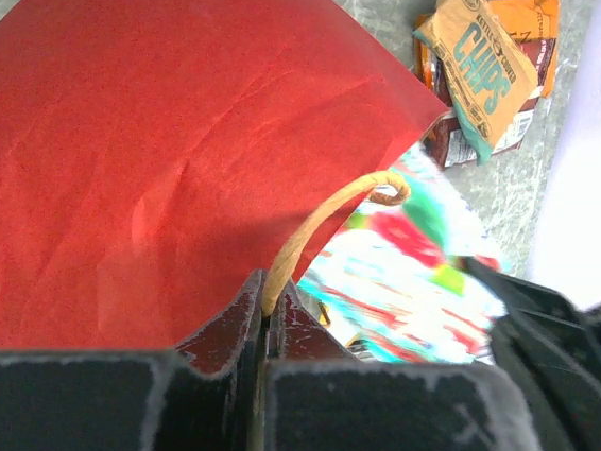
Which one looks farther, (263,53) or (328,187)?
(263,53)

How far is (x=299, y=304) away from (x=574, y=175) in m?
0.885

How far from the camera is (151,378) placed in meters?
0.034

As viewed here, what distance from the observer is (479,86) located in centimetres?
52.2

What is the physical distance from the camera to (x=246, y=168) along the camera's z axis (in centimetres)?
17.9

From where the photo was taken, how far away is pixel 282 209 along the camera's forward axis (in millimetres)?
171

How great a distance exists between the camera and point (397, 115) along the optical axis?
7.60 inches

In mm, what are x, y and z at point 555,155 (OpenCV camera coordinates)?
(503, -138, 824)

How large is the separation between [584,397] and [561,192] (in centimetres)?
74.2

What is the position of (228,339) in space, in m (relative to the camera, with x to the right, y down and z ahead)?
(-0.015, 0.023, 0.085)

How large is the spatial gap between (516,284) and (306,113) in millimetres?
160

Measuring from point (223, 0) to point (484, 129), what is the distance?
1.417ft

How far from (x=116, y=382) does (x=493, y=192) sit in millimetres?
771

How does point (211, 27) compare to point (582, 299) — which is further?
point (582, 299)

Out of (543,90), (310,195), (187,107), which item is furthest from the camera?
(543,90)

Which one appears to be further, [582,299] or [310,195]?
[582,299]

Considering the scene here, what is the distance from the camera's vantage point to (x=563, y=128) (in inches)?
32.00

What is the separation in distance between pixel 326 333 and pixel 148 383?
5.8 centimetres

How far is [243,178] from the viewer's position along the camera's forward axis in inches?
6.99

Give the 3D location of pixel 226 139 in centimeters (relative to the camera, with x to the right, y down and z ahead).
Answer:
(-3.3, -3.8, 18.5)

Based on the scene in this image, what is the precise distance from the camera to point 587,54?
77.9 centimetres

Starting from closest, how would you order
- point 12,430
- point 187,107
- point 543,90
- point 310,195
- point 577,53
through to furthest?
point 12,430, point 310,195, point 187,107, point 543,90, point 577,53

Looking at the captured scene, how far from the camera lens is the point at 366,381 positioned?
0.106 feet
